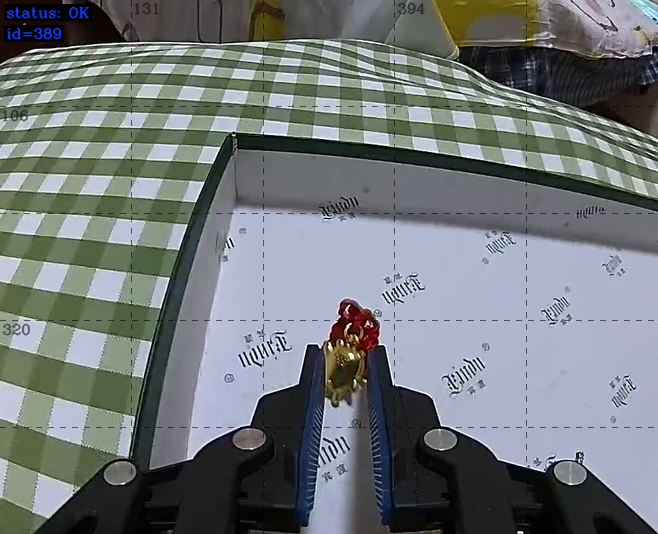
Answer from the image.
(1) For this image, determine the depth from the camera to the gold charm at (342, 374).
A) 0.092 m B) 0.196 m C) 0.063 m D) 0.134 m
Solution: D
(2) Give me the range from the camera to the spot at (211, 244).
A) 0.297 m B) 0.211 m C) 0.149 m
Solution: C
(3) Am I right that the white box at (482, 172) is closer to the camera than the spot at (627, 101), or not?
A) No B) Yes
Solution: B
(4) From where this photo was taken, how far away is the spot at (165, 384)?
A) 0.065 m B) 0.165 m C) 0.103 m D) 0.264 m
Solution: C
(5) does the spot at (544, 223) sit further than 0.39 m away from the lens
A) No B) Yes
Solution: A
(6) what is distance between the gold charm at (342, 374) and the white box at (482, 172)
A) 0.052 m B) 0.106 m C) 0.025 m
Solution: B
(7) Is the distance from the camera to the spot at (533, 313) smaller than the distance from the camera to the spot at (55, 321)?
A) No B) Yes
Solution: A
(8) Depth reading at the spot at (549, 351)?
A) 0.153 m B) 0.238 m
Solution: A
